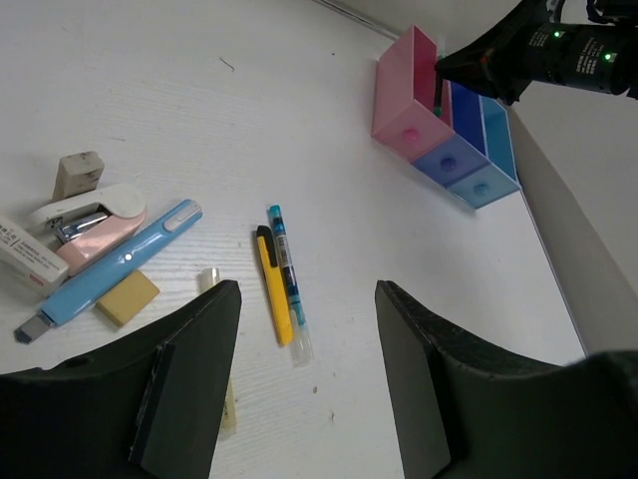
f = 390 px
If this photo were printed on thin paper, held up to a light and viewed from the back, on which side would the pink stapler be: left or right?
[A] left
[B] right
B
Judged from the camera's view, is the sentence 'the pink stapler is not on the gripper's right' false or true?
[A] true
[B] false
A
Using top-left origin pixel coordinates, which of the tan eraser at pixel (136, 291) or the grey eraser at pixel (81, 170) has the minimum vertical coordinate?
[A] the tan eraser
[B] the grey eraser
B
